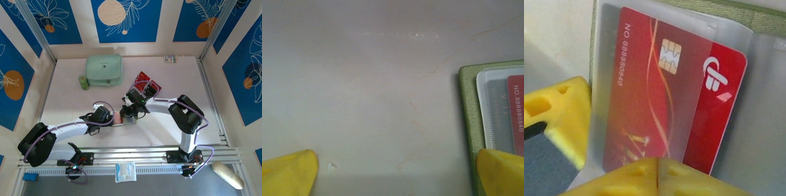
Distance from the claw tips to the red credit card near (654, 99) is estimated at three centimetres.
To reach the olive-green card holder near (726, 10), the hand has to go right.
Aligning the fingers with the olive-green card holder near (726, 10), as seen in the wrist camera, takes a vertical move of five centimetres up.
